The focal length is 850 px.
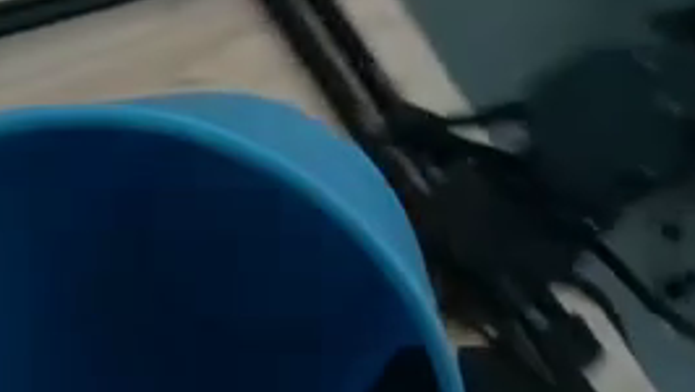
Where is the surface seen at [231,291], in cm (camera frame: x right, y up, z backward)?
(-2.2, -1.9, -16.5)

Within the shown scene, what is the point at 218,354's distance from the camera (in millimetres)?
165

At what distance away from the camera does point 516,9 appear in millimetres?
2792

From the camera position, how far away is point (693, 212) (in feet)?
9.422

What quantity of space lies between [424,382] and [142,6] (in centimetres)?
69.8

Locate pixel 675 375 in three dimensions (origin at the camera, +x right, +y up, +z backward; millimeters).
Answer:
(956, -523, -2408)

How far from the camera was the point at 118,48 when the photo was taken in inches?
27.79

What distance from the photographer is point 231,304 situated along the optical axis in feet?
0.542

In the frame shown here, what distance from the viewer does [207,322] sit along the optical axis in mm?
165

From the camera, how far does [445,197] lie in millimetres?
773

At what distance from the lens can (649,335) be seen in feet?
7.869

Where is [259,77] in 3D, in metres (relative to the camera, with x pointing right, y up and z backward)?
(-0.080, 0.108, -0.788)

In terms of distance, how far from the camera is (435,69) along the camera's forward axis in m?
0.942
